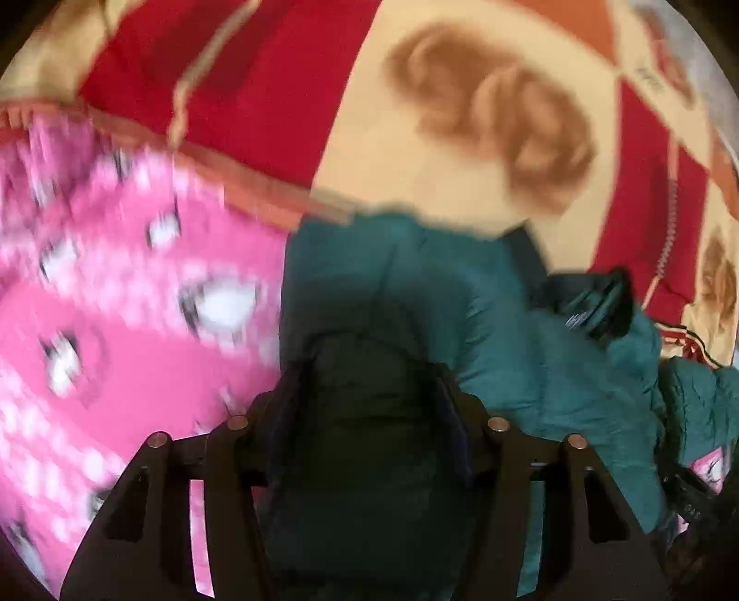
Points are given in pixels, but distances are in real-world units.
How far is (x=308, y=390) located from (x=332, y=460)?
27 millimetres

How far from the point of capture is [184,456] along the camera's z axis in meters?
0.06

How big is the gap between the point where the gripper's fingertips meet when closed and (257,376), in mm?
57

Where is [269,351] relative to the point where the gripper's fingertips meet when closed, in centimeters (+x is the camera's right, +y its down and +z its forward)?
(-5.3, -0.9, 1.8)

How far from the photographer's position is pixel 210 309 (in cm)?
15.0

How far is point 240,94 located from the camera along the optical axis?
0.539 feet

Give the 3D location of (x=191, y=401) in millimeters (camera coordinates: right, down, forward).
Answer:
(-84, 47, 113)

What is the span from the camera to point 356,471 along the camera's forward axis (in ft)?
0.27

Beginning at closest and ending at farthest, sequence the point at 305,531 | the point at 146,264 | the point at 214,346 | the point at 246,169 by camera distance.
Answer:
1. the point at 305,531
2. the point at 214,346
3. the point at 146,264
4. the point at 246,169

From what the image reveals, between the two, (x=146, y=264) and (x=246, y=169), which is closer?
(x=146, y=264)

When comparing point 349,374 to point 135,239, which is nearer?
point 349,374

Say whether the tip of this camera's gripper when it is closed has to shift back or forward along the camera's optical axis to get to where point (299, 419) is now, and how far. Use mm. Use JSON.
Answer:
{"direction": "back", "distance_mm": 39}

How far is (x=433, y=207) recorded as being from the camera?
207 millimetres

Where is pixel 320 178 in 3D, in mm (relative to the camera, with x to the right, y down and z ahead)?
(-35, -95, 200)

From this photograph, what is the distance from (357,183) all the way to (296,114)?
75mm

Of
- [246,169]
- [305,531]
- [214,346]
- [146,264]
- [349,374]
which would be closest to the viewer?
[305,531]

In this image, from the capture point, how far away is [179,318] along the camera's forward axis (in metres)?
0.14

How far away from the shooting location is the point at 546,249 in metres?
0.21

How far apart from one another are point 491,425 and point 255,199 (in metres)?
0.21

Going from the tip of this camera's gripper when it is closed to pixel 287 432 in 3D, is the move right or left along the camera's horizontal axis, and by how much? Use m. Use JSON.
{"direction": "left", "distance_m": 0.024}

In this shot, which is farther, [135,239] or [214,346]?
[135,239]

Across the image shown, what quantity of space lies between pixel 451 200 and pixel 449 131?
5.7cm

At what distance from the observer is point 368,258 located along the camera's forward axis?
136mm

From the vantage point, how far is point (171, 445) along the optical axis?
0.06 m

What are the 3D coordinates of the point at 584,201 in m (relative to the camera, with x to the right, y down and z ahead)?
(0.200, -0.093, 0.192)

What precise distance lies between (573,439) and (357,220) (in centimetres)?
14.5
